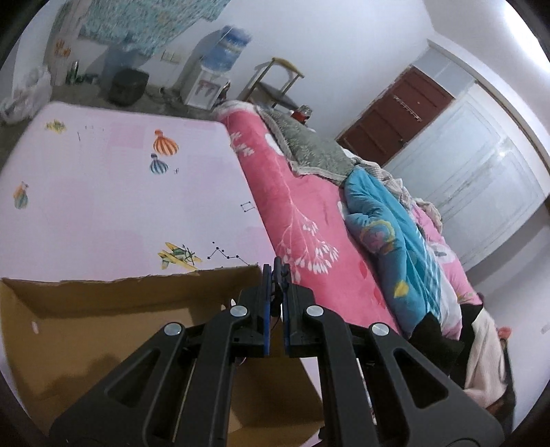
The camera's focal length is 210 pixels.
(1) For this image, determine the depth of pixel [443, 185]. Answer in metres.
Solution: ~1.876 metres
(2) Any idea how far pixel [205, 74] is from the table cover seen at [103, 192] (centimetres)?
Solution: ~147.2 centimetres
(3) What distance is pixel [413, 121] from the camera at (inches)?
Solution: ~81.8 inches
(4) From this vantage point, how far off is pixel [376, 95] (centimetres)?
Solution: ~233.6 centimetres
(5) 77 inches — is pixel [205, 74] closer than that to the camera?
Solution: Yes
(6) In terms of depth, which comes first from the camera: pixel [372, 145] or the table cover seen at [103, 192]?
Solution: The table cover seen at [103, 192]
